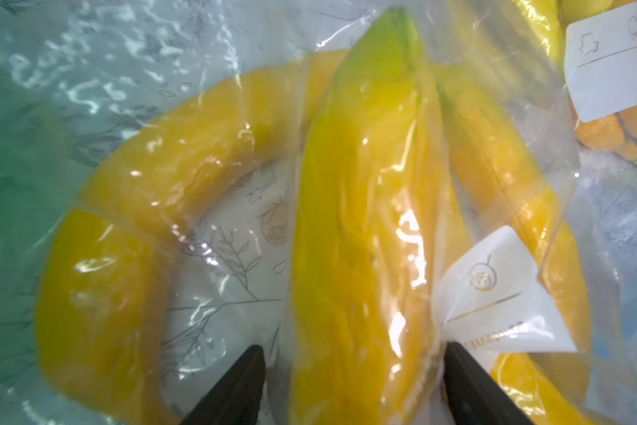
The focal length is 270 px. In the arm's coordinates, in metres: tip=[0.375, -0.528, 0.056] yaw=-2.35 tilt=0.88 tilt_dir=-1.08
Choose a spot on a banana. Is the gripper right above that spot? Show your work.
Banana: pixel (374, 371)
Going straight down, the gripper lands at: (351, 356)
Error right in the picture ≈ -0.006 m (as if seen from straight overhead; perspective puts the point's pixel right of the landing spot)
Error up in the picture ≈ 0.001 m
Picture right, in the arm's axes = (cos(yaw), sin(yaw)) = (cos(-2.35), sin(-2.35)) = (-0.703, -0.711)
Picture up, in the arm's axes = (-sin(yaw), cos(yaw)) = (0.711, -0.703)
Move = error right × picture right + error up × picture up = -0.006 × (-0.703, -0.711) + 0.001 × (0.711, -0.703) = (0.005, 0.004) m
Target = tip + move = (0.375, -0.528) + (0.005, 0.004) = (0.380, -0.524) m
Length of the move = √(0.005² + 0.004²) = 0.006 m
Lined up (within 0.02 m)? 0.006 < 0.02, so yes
